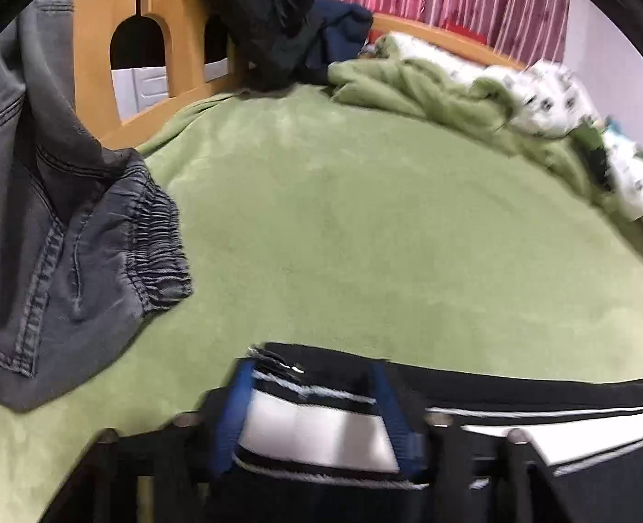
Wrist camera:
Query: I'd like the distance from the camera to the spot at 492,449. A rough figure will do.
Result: Approx. 6 centimeters.
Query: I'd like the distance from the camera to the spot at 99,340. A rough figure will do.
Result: Approx. 13 centimeters.
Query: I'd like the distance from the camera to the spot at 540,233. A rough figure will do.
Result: Approx. 31 centimeters.
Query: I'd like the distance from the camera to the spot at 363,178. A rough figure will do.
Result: Approx. 32 centimeters.
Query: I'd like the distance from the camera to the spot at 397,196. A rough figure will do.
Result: Approx. 30 centimeters.
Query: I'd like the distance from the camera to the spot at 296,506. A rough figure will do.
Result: Approx. 9 centimeters.
